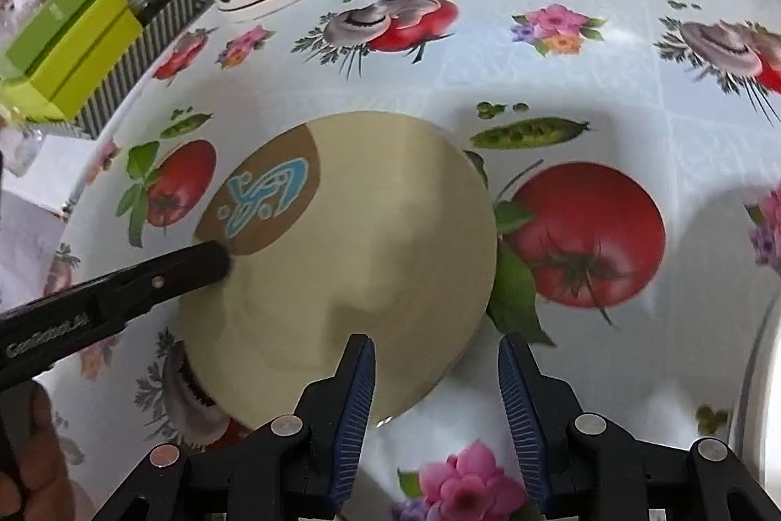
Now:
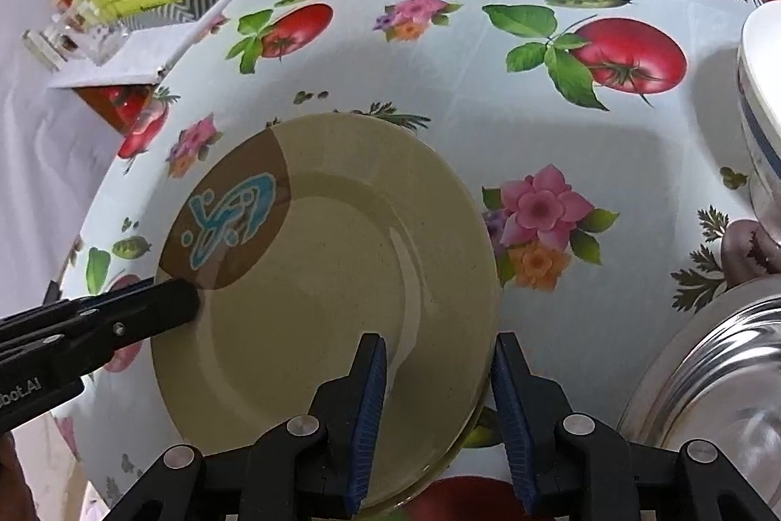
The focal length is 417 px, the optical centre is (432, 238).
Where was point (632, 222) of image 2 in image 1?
hidden
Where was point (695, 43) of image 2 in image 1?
[676, 193]
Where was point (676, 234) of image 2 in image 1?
hidden
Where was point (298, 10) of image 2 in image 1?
[182, 148]
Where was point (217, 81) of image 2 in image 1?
[110, 249]
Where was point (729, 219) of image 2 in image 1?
hidden
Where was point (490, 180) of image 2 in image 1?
[404, 459]
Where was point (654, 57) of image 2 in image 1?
[620, 233]
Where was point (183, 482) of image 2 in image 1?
on the gripper
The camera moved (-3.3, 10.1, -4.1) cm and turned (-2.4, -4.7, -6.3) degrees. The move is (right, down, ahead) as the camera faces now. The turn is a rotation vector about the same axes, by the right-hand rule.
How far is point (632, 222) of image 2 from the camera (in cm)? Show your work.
Match in image 1: hidden, so can't triangulate
Estimated depth: about 15.9 cm
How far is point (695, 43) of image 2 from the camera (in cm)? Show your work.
Match in image 1: (676, 193)
Lens distortion: too large to triangulate
Estimated depth: about 19.1 cm
